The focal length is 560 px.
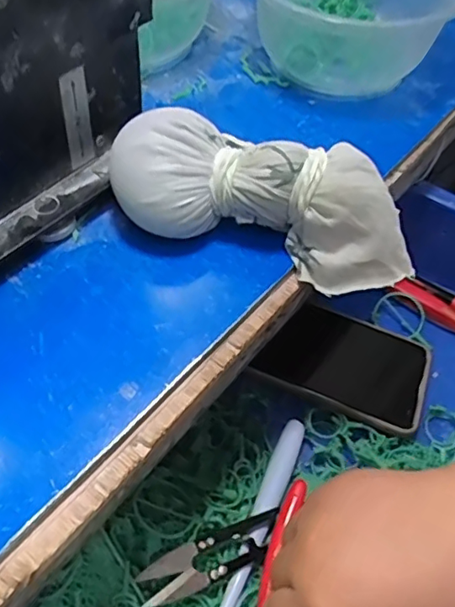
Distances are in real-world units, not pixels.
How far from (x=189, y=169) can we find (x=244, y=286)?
0.060m

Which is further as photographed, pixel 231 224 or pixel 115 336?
pixel 231 224

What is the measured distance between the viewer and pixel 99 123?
278 mm

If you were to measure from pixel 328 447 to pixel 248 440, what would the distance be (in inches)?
2.04

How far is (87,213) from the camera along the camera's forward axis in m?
0.288

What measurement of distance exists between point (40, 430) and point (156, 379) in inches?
1.97

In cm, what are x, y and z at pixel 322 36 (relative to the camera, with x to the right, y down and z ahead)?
(5.7, -16.0, 34.4)

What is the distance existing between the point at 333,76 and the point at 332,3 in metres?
0.070

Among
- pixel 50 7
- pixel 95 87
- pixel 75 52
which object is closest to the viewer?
pixel 50 7

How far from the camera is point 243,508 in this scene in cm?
33.4

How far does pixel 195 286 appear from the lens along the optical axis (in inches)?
10.47

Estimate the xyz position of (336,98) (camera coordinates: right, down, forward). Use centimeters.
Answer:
(6.7, -12.7, 35.6)

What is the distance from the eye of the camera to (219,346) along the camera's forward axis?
25.3cm

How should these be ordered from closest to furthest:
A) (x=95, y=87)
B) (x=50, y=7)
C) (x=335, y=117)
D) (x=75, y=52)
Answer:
(x=50, y=7) → (x=75, y=52) → (x=95, y=87) → (x=335, y=117)

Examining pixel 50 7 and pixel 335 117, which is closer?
pixel 50 7

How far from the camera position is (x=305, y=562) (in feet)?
0.781

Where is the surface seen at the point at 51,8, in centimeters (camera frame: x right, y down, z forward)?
(-6.7, -11.2, 21.5)

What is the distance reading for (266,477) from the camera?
0.347 meters

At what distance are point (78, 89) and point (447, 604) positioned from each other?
0.265 m

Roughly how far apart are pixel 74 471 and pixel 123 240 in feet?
0.385

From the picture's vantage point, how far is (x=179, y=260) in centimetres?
27.3

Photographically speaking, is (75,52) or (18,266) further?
(18,266)

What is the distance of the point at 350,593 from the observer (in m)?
0.226
